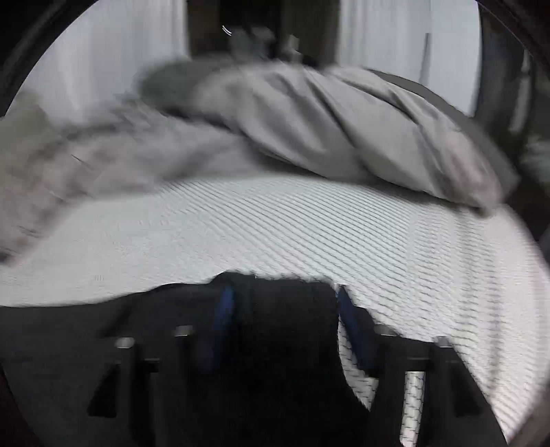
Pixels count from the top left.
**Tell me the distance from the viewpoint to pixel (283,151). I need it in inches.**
13 inches

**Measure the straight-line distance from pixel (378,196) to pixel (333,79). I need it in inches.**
9 inches

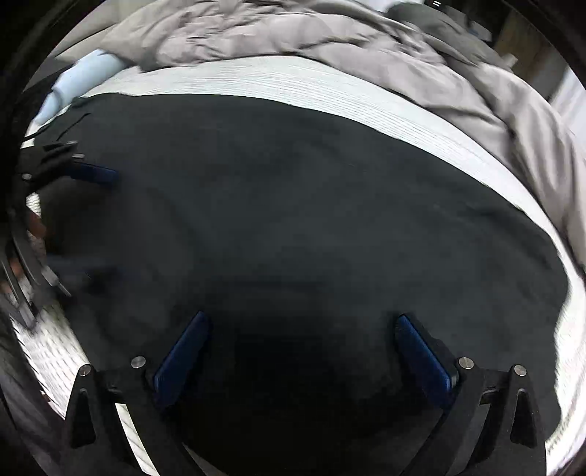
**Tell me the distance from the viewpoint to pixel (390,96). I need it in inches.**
16 inches

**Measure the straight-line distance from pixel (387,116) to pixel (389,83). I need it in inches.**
6 inches

